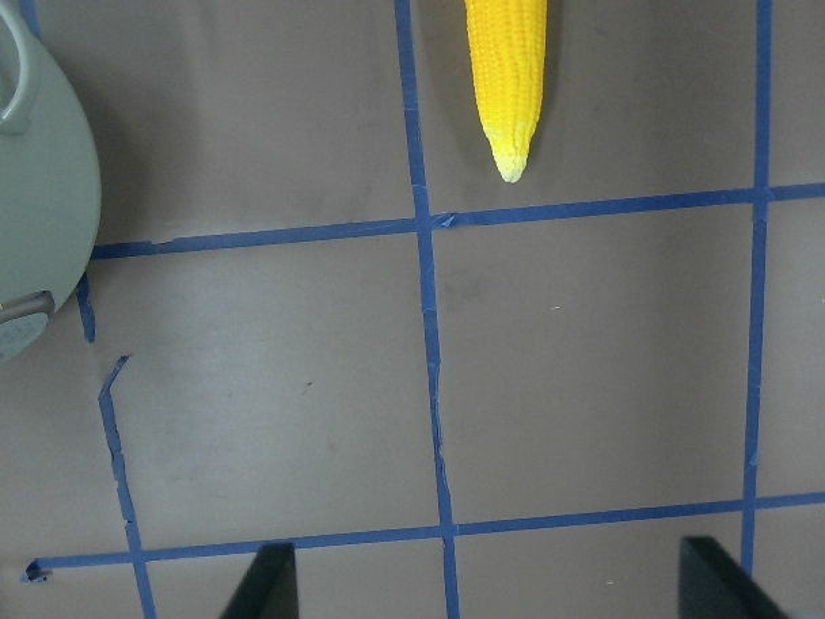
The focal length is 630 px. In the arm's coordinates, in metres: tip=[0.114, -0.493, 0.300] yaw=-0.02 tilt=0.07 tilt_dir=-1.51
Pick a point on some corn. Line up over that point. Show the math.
Corn: at (505, 27)
Going straight down, the gripper lands at: (452, 338)
Gap right in the image ≈ 0.033 m
Gap up in the image ≈ 0.196 m
Image right, in the arm's axes = (cos(yaw), sin(yaw)) = (cos(-0.02), sin(-0.02)) = (1.000, -0.020)
Image up, in the arm's axes = (-sin(yaw), cos(yaw)) = (0.020, 1.000)
Move = gap right * image right + gap up * image up = 0.033 * (1.000, -0.020) + 0.196 * (0.020, 1.000) = (0.037, 0.195) m
Goal = tip + move = (0.114, -0.493) + (0.037, 0.195) = (0.151, -0.298) m
Length of the move = sqrt(0.037^2 + 0.195^2) = 0.198 m
Already lined up (within 0.02 m)? 0.198 >= 0.02, so no
